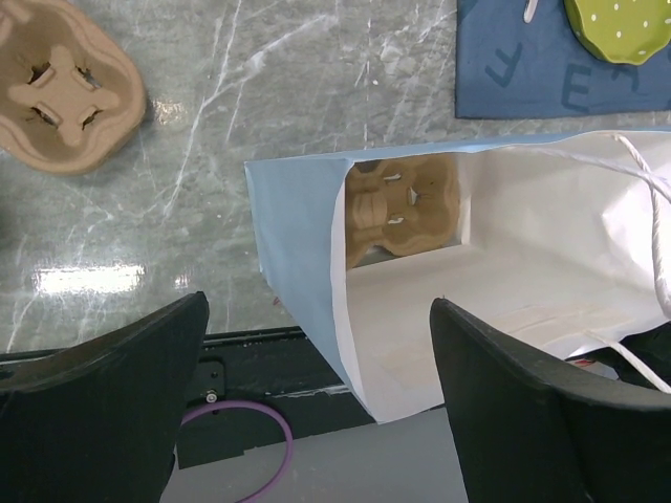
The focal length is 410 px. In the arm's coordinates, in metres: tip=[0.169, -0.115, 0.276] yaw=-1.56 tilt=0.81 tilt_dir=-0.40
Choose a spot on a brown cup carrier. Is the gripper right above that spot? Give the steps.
Brown cup carrier: at (73, 100)
Going straight down, the gripper lands at: (224, 231)
Gap right in the picture ≈ -0.116 m
Gap up in the picture ≈ 0.109 m
Picture right, in the arm's axes = (cos(yaw), sin(yaw)) = (cos(-1.56), sin(-1.56)) = (0.011, -1.000)
Picture up, in the arm's axes = (-sin(yaw), cos(yaw)) = (1.000, 0.011)
Move = gap right · picture right + gap up · picture up = -0.116 · (0.011, -1.000) + 0.109 · (1.000, 0.011) = (0.108, 0.117) m
Target = tip + move = (0.169, -0.115) + (0.108, 0.117) = (0.277, 0.002) m
Distance to move = √(0.108² + 0.117²) = 0.159 m
Lined up (within 0.02 m)? 0.159 ≥ 0.02, so no
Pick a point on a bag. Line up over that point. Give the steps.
Bag: at (546, 257)
Going straight down, the gripper lands at: (224, 231)
Gap right in the picture ≈ 0.224 m
Gap up in the picture ≈ -0.010 m
Picture right, in the arm's axes = (cos(yaw), sin(yaw)) = (cos(-1.56), sin(-1.56)) = (0.011, -1.000)
Picture up, in the arm's axes = (-sin(yaw), cos(yaw)) = (1.000, 0.011)
Move = gap right · picture right + gap up · picture up = 0.224 · (0.011, -1.000) + (-0.010) · (1.000, 0.011) = (-0.008, -0.224) m
Target = tip + move = (0.169, -0.115) + (-0.008, -0.224) = (0.161, -0.339) m
Distance to move = √((-0.008)² + (-0.224)²) = 0.224 m
Lined up to begin with (within 0.02 m)? 0.224 ≥ 0.02, so no
